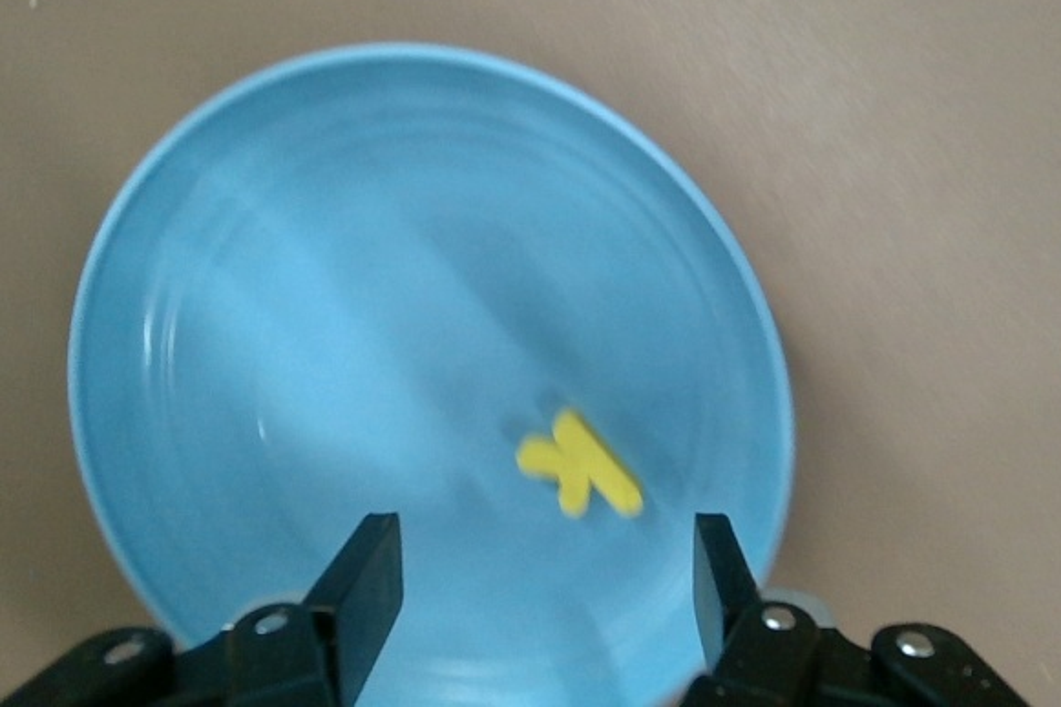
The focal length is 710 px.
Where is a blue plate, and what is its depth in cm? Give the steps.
Location: (391, 254)
Edge pixels: (70, 376), (786, 376)
Span in pixels = 786 - 70 = 716 px
True span ≈ 19.4 cm
Distance from the camera = focal length * true span / span in pixels = 710 * 19.4 / 716 = 19.2 cm
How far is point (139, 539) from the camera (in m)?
0.205
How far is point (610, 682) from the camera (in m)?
0.196
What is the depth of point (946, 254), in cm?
18.8
